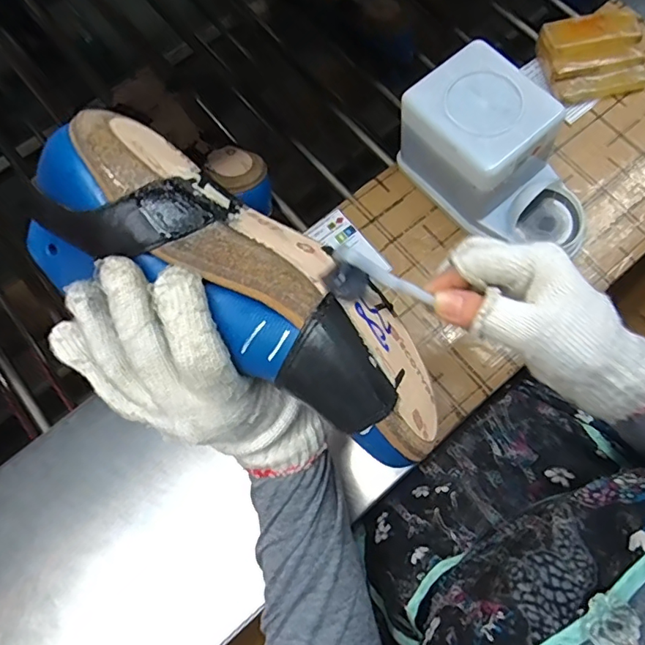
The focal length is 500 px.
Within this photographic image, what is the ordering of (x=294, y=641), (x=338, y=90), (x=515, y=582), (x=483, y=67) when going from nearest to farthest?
(x=515, y=582)
(x=294, y=641)
(x=483, y=67)
(x=338, y=90)

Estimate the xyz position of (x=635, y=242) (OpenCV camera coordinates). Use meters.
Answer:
(0.305, -0.078, 0.450)

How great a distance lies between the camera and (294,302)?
0.756 feet

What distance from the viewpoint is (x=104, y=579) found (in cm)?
44.3

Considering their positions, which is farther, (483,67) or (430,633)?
(483,67)

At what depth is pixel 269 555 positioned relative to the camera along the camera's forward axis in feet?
1.130

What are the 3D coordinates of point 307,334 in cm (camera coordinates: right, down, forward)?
(-0.5, 0.5, 22.6)

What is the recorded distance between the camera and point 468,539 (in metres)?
0.397

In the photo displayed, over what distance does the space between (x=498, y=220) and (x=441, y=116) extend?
0.366 ft

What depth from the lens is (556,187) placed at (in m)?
0.443

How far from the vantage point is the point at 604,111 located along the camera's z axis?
1.609 feet

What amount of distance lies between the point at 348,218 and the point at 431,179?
0.090 meters

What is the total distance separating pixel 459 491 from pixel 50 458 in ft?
1.173

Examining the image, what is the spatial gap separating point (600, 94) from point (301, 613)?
54.9cm

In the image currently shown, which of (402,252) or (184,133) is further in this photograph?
(184,133)

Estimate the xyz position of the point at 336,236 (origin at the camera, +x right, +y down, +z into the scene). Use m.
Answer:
(0.016, -0.086, 0.494)

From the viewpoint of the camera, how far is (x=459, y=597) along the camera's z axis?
261 mm

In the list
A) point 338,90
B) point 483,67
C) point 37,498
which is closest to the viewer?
point 483,67

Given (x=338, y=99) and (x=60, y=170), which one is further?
(x=338, y=99)

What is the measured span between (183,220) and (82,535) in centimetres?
33.0

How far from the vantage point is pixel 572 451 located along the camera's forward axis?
1.500 ft

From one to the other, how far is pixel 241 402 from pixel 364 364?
0.072 metres

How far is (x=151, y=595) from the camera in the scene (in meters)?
0.435
